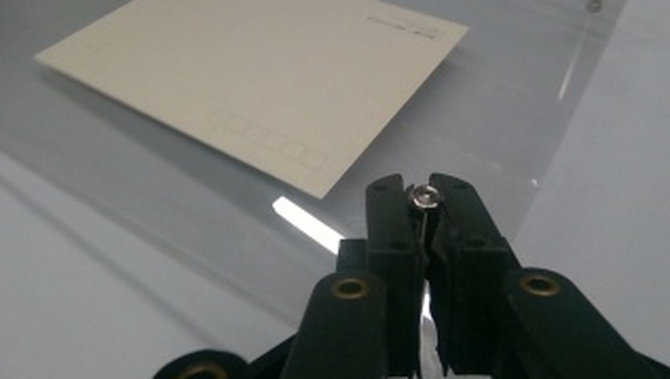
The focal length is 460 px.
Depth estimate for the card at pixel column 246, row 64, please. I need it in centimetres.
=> approximately 25.0 centimetres
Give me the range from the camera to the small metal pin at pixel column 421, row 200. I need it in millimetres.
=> approximately 95 millimetres
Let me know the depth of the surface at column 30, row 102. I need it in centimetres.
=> approximately 23.9 centimetres
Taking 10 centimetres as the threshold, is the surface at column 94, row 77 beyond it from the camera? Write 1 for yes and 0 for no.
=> 1
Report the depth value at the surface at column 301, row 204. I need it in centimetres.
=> approximately 19.6 centimetres
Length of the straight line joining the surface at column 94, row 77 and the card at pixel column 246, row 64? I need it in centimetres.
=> approximately 7.8 centimetres
